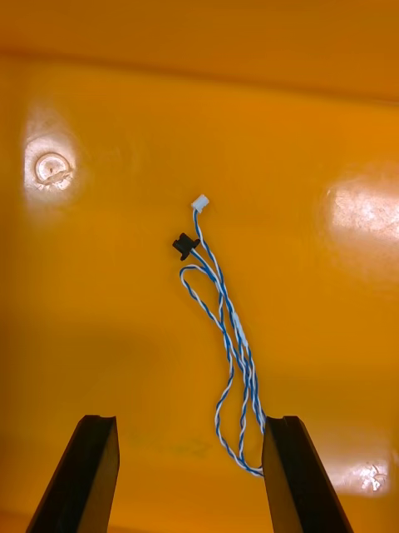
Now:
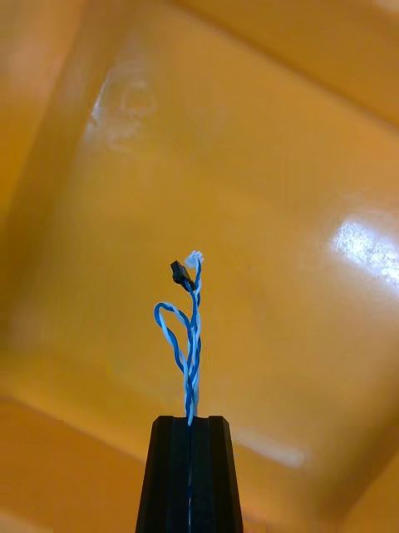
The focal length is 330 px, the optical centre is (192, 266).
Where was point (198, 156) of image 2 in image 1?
[131, 201]
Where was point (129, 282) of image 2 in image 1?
[110, 355]
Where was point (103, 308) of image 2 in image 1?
[93, 391]
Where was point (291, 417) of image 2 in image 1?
[339, 441]
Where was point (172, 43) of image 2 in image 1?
[63, 100]
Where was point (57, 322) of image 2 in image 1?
[53, 422]
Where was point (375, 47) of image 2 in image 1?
[262, 23]
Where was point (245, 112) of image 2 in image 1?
[162, 139]
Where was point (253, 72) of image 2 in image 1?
[155, 96]
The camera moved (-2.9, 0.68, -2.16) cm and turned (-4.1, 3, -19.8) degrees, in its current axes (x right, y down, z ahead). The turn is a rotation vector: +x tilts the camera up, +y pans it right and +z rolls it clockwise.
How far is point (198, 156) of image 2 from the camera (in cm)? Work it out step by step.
Same point in image 1: (131, 201)
Lens distortion: small
Without the rotation = (131, 201) rotated by (4.1, -3, 19.8) degrees = (143, 155)
Parallax in x = 143 - 198 = -55 px
Pixels from centre = 143 - 192 = -49 px
Depth = (focal length * move right - pixels from centre * move ahead) / parallax = (330 * (-2.9) - (-49) * (-2.16)) / (-55) = (-957 - 105.84) / (-55) = -1062.84 / (-55) = 19.3 cm
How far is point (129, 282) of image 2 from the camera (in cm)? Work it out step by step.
Same point in image 1: (110, 355)
Lens distortion: small
Without the rotation = (110, 355) rotated by (4.1, -3, 19.8) degrees = (71, 296)
Parallax in x = 71 - 129 = -58 px
Pixels from centre = 71 - 192 = -121 px
Depth = (focal length * move right - pixels from centre * move ahead) / parallax = (330 * (-2.9) - (-121) * (-2.16)) / (-58) = (-957 - 261.36) / (-58) = -1218.36 / (-58) = 21.0 cm
